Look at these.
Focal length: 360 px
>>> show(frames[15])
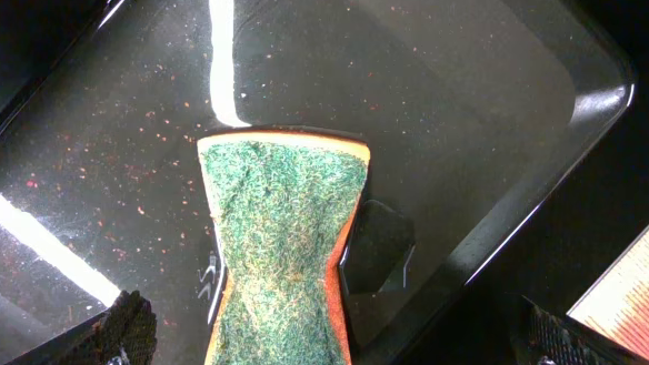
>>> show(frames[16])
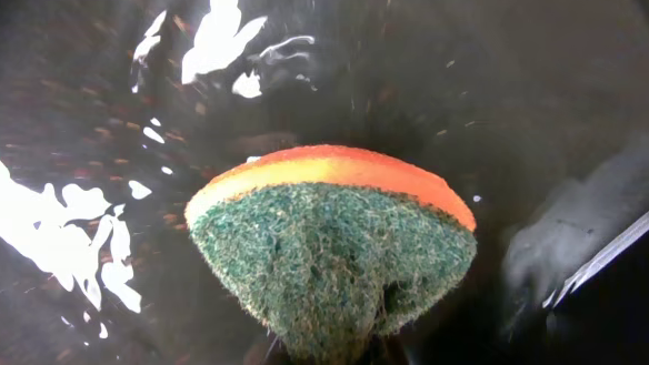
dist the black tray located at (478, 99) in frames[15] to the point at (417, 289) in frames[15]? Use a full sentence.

The vector from the black tray located at (478, 99) in frames[15] to the point at (417, 289) in frames[15] has a length of 3.2 inches.

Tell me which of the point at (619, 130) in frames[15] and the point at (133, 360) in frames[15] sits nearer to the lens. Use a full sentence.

Of the point at (133, 360) in frames[15] and the point at (619, 130) in frames[15], the one nearer the lens is the point at (133, 360) in frames[15].

